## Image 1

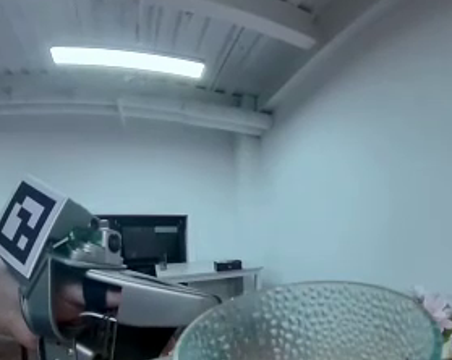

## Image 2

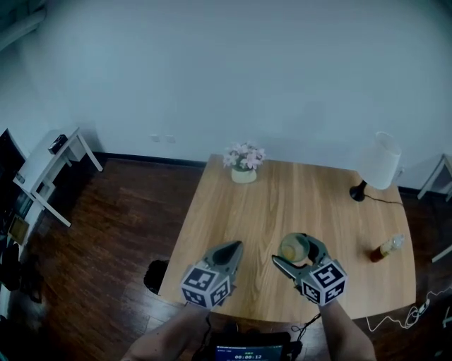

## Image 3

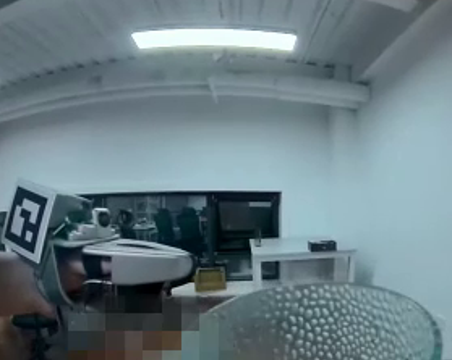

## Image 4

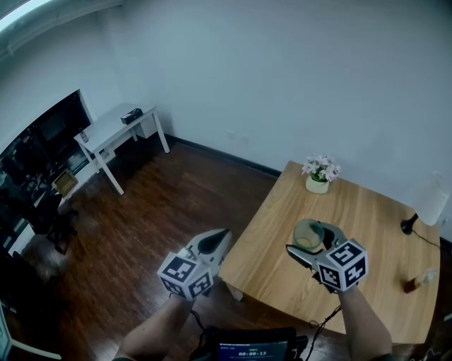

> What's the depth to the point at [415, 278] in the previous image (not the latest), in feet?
Approx. 3.9 ft
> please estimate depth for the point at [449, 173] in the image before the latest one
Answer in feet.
Approx. 3.2 ft
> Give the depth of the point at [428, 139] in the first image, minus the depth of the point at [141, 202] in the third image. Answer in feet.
-7.6 ft
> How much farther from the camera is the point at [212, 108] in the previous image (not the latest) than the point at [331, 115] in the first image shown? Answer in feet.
4.4 ft
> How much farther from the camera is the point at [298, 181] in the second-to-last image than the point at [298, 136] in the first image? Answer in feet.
2.4 ft
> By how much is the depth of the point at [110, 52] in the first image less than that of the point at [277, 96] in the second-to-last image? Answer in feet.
2.4 ft
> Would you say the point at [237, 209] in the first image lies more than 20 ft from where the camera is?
No
